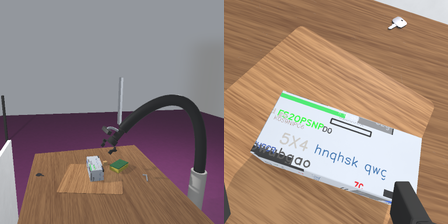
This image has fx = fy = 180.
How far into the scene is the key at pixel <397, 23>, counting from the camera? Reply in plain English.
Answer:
From the viewpoint of this photo, the key at pixel <397, 23> is 38.4 centimeters away.
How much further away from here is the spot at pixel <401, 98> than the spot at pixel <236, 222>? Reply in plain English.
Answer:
From the viewpoint, the spot at pixel <401, 98> is farther than the spot at pixel <236, 222> by approximately 9.9 centimeters.
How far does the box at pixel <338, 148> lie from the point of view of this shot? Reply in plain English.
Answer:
The z-distance from the camera to the box at pixel <338, 148> is 19.0 centimeters.
